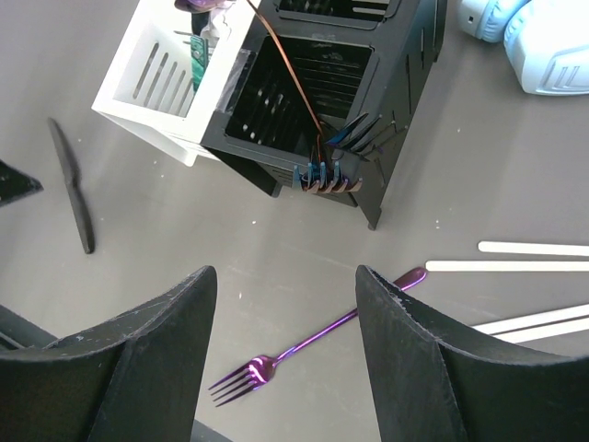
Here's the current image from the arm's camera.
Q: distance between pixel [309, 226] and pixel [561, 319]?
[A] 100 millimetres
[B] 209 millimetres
B
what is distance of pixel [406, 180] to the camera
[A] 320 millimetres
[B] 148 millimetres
A
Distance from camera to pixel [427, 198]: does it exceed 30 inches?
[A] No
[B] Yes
A
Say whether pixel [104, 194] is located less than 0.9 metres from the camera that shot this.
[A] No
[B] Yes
B
